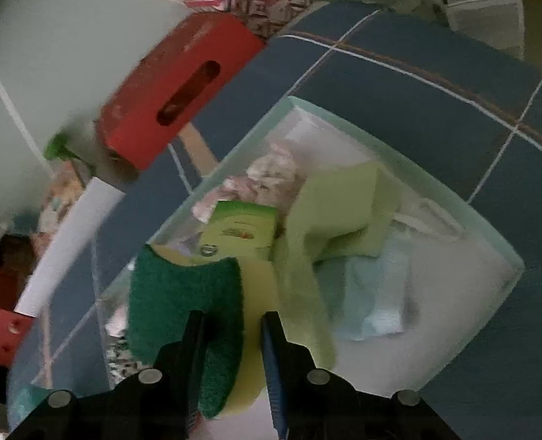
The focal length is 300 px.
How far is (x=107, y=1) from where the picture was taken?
19.54 inches

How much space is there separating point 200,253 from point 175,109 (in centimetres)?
40.3

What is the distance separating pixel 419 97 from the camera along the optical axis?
0.727 feet

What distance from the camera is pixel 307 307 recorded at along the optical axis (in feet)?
0.483

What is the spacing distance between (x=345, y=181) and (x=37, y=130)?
786 mm

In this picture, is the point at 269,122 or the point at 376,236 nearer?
the point at 376,236

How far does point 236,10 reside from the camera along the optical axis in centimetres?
49.8

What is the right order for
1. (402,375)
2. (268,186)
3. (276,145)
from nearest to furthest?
(402,375) < (268,186) < (276,145)

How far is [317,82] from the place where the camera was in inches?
11.82

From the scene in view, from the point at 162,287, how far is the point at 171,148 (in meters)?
0.330

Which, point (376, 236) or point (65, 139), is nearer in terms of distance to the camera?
point (376, 236)

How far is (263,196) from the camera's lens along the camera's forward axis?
0.779 ft

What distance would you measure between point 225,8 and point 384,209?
53.2cm

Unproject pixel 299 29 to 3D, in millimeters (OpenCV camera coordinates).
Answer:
(51, -277, 373)

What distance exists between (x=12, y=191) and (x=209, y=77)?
645 mm

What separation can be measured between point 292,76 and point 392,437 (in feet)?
1.161

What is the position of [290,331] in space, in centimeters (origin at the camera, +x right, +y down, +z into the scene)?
(1.1, 5.6, 14.5)

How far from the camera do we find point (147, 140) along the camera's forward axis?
1.659ft

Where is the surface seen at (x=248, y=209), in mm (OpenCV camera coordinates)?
(-17, -8, 220)

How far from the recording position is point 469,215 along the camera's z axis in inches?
5.95

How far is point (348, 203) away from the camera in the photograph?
173mm

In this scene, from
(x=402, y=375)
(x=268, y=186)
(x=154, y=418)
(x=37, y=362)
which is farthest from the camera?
(x=37, y=362)
